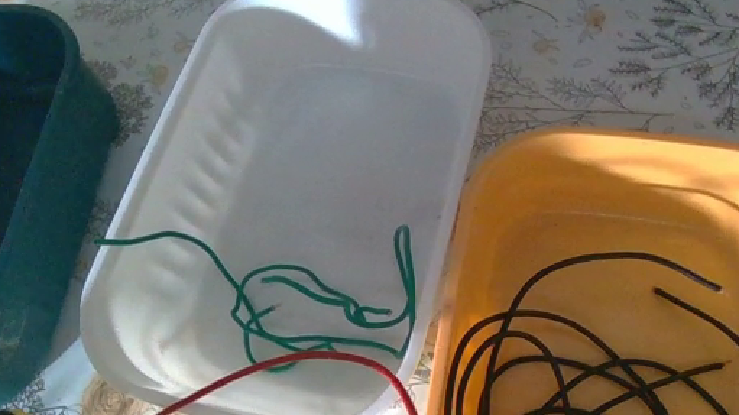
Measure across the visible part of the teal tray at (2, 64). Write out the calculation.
True size ~ 21.3 cm
Edge pixels: (35, 7), (35, 373)
Size in pixels = 373 - 7 = 366 px
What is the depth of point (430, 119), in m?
0.351
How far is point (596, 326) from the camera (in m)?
0.296
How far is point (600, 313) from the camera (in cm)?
29.8
